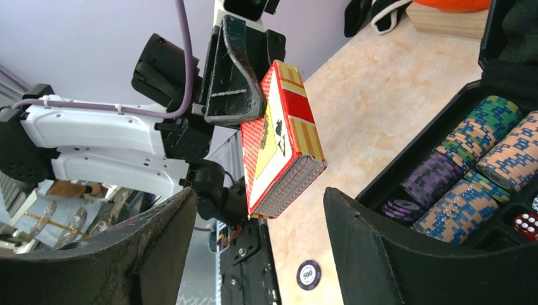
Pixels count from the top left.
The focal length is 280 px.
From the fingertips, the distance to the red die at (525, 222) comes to 24 centimetres.
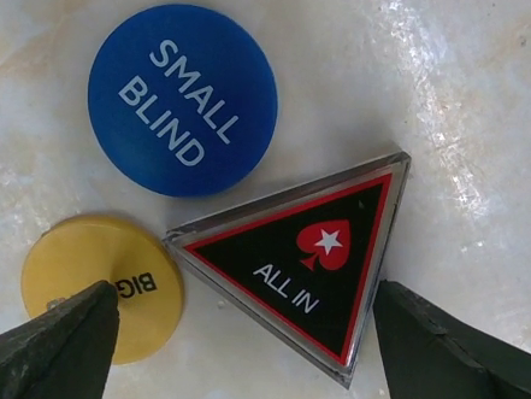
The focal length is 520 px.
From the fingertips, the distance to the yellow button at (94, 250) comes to 5 centimetres.
